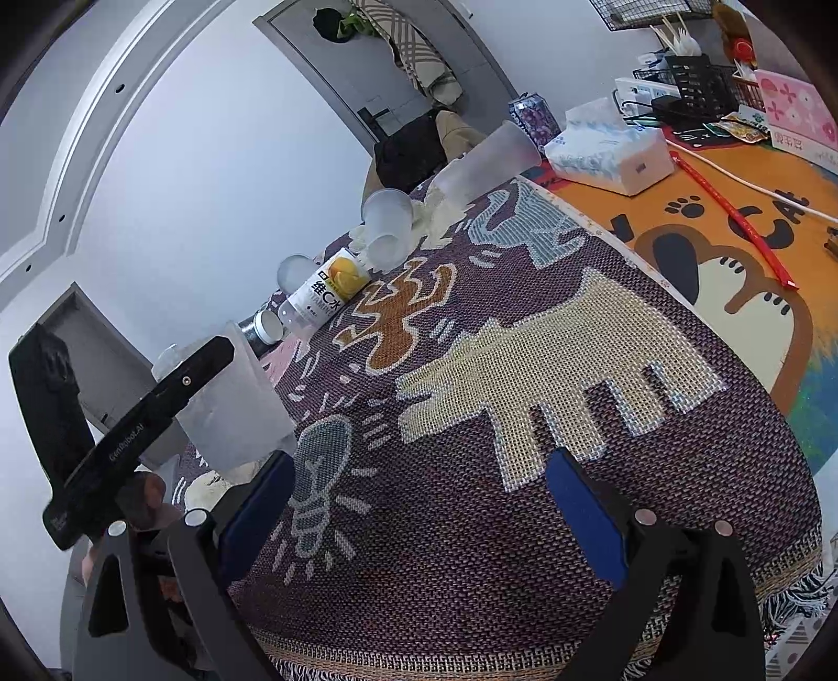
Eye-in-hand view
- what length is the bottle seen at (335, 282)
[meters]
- About 0.133 m.
